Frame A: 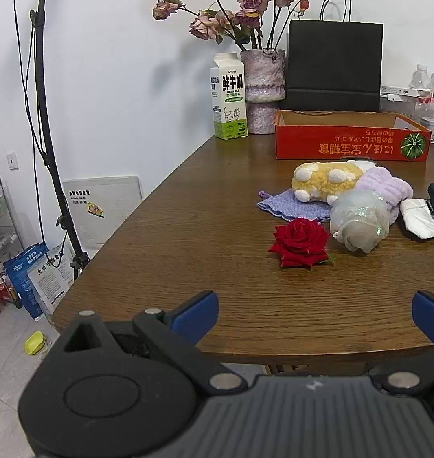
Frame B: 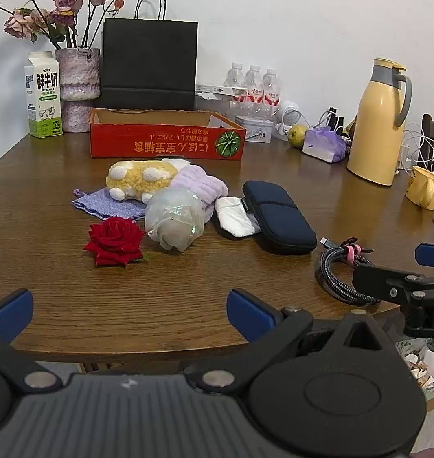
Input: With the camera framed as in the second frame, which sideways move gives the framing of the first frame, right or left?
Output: left
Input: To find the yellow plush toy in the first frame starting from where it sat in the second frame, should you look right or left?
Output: right
